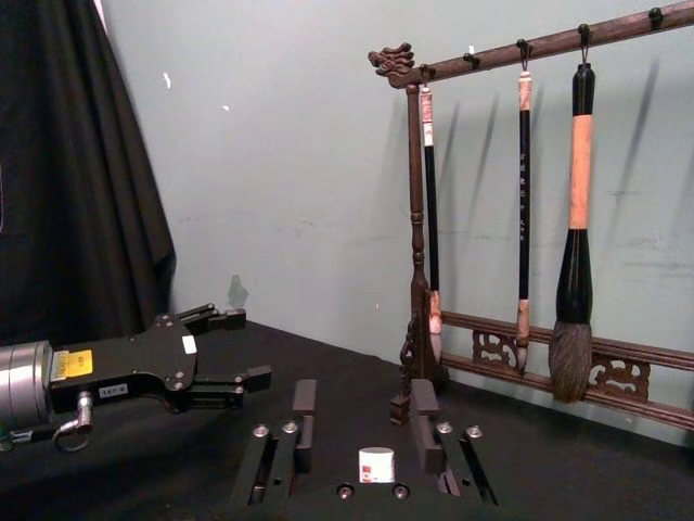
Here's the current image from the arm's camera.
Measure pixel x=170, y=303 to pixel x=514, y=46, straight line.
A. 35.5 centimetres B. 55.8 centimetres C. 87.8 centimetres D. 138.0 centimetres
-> C. 87.8 centimetres
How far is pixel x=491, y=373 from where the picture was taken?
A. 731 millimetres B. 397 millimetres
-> B. 397 millimetres
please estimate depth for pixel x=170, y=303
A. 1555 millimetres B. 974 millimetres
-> B. 974 millimetres
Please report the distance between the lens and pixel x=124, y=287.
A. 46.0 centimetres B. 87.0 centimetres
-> B. 87.0 centimetres
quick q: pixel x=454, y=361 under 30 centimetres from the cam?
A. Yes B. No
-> B. No
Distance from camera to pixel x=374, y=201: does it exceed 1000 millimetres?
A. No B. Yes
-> A. No
